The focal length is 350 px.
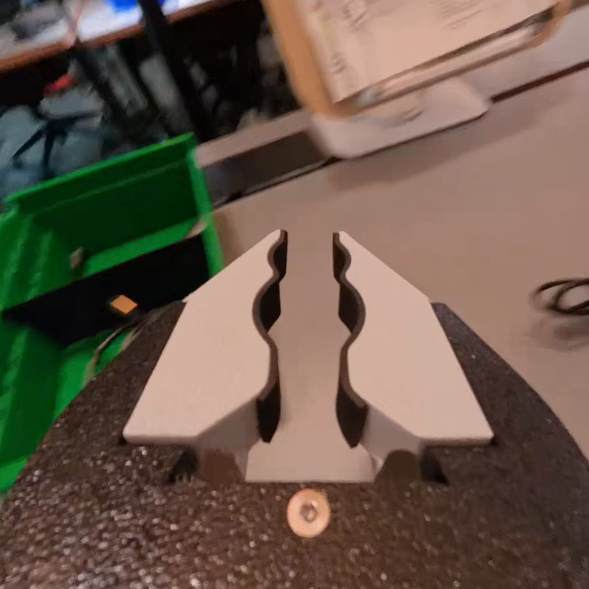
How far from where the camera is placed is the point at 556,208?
344 millimetres

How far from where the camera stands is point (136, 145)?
182.0 centimetres

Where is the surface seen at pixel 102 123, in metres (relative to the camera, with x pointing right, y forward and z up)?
(-1.316, 2.427, 1.199)

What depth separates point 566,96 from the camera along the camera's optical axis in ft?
1.46

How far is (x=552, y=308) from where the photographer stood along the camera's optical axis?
0.28 metres

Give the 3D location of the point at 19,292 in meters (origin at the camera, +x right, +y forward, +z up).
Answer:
(-0.264, 0.354, 0.004)

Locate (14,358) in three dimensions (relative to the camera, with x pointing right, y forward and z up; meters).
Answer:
(-0.241, 0.322, -0.053)

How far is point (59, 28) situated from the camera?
1284mm

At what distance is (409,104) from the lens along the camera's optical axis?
497mm

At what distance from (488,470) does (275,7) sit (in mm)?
407

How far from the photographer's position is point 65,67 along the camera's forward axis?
1.39m

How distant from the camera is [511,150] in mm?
407

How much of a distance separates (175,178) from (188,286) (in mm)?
143

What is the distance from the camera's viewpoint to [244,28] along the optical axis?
1457 mm

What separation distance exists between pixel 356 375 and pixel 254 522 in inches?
1.34

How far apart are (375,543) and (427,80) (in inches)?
16.60

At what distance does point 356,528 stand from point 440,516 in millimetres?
12
